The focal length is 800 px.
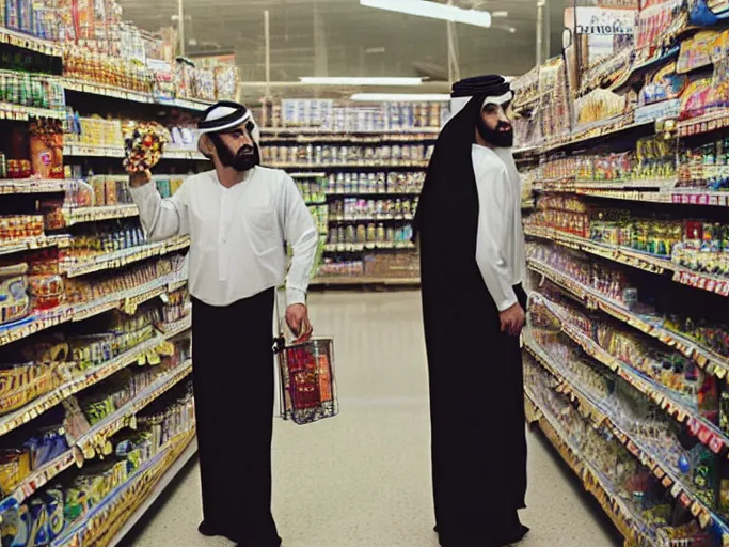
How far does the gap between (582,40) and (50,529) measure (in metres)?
3.30

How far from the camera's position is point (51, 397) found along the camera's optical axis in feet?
9.02

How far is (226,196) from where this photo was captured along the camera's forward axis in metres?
3.22

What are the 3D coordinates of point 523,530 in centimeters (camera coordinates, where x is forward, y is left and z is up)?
(336, -67, -108)

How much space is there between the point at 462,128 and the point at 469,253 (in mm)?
478

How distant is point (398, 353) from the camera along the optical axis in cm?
698

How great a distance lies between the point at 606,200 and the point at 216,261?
1.96 metres

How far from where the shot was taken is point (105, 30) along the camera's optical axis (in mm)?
3651

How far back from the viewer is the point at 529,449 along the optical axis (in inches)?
175

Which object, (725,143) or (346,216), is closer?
(725,143)

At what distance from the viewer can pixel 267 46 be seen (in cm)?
1132

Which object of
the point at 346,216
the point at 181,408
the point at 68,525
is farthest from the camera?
the point at 346,216

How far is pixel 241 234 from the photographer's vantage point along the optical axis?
316 cm

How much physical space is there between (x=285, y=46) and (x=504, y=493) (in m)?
9.37

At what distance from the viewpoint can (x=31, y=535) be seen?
2665 millimetres

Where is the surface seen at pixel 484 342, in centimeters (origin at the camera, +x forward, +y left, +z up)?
(310, -46, -27)

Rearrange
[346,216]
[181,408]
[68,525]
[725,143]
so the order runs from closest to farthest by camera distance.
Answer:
1. [725,143]
2. [68,525]
3. [181,408]
4. [346,216]

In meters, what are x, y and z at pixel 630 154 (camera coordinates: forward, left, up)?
(3.23, -1.07, 0.48)

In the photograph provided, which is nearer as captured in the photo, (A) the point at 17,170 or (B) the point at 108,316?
(A) the point at 17,170

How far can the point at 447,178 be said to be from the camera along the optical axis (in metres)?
3.08

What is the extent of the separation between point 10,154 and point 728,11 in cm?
240

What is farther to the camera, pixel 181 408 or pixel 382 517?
pixel 181 408

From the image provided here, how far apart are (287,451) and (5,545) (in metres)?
2.08
